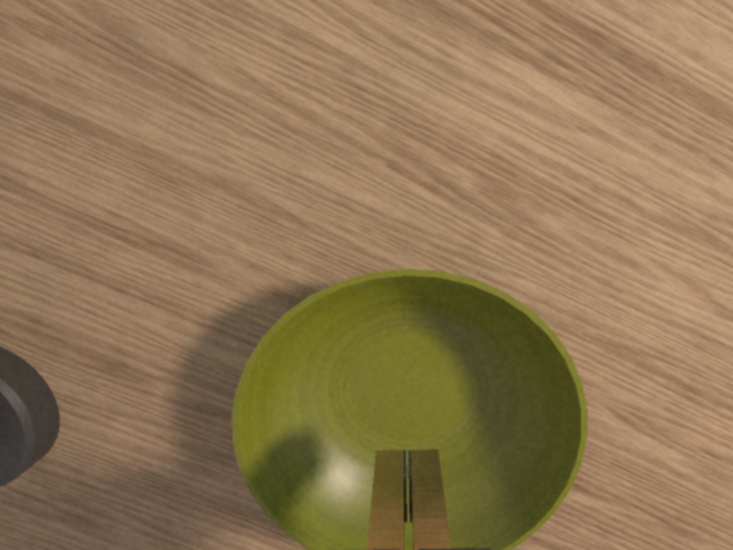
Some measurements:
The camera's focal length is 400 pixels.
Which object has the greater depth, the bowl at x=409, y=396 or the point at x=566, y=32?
The bowl at x=409, y=396
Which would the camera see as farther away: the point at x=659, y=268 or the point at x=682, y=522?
The point at x=682, y=522
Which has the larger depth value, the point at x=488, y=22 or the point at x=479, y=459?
The point at x=479, y=459
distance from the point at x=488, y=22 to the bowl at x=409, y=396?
20.1 cm
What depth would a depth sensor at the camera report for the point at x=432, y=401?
23.3 cm
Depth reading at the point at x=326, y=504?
22.6 cm
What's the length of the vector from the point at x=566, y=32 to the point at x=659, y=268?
13.3 cm
